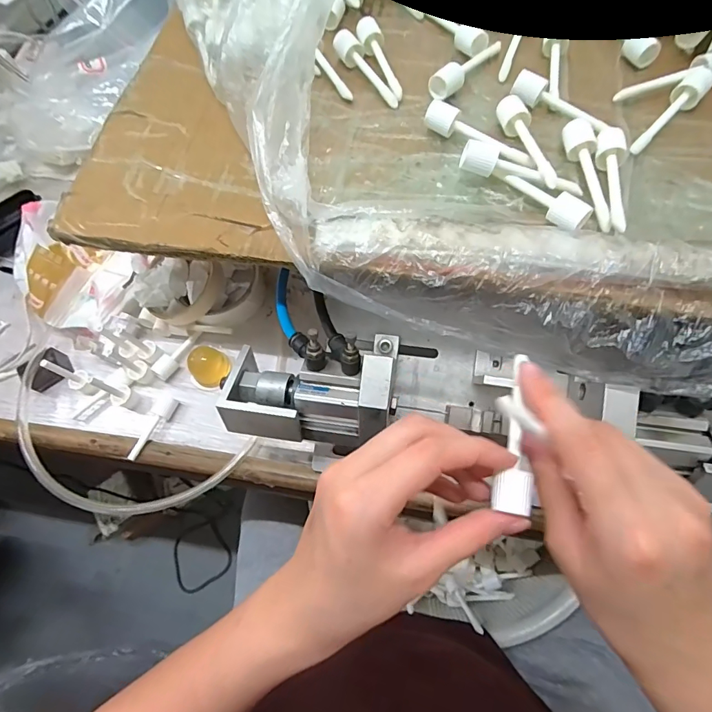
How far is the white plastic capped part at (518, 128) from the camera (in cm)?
29.2
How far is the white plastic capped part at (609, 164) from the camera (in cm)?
27.8
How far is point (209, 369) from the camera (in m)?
0.39
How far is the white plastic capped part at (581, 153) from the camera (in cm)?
28.0
